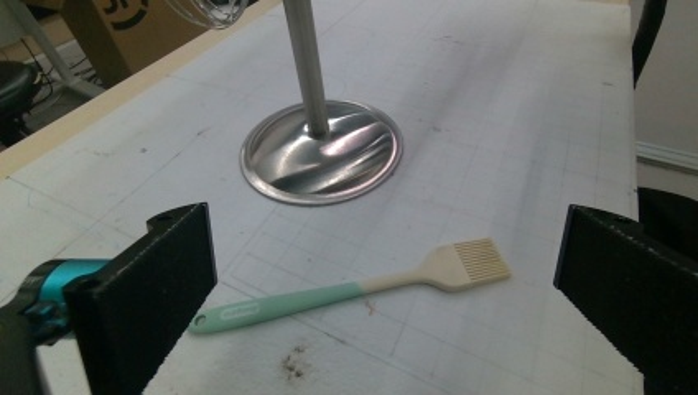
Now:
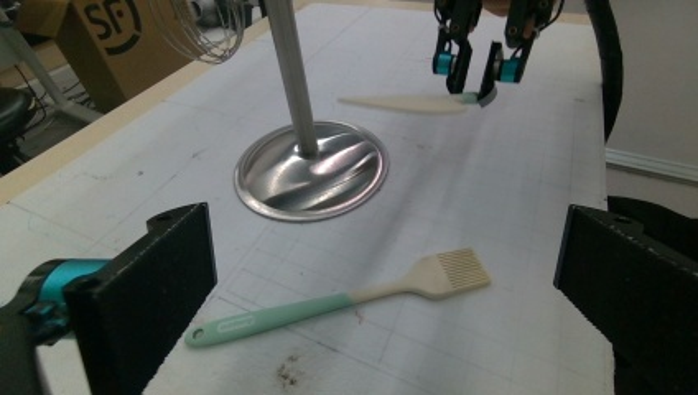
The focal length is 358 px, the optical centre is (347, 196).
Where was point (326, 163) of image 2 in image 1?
[337, 144]
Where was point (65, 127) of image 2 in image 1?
[70, 103]
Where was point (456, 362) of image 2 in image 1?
[473, 360]
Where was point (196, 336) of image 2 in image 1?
[198, 323]
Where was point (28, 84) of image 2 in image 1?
[35, 59]
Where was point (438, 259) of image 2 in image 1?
[455, 249]
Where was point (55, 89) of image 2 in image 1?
[61, 65]
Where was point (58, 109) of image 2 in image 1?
[65, 85]
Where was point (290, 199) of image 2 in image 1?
[298, 182]
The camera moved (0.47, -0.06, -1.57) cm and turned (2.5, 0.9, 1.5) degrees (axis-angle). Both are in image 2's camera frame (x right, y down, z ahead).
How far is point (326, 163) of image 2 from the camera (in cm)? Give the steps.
Same point in image 1: (337, 144)
Lens distortion: small
Corrected for the turn = (337, 144) rotated by (-2.5, -0.9, -1.5) degrees = (330, 160)
Parallax in x = 330 − 326 = 4 px, too small to triangulate
Estimated depth ≈ 33.6 cm
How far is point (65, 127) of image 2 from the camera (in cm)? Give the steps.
Same point in image 1: (70, 103)
Lens distortion: small
Corrected for the turn = (70, 103) rotated by (-2.5, -0.9, -1.5) degrees = (62, 126)
Parallax in x = 62 − 65 = -3 px, too small to triangulate
Estimated depth ≈ 165.5 cm
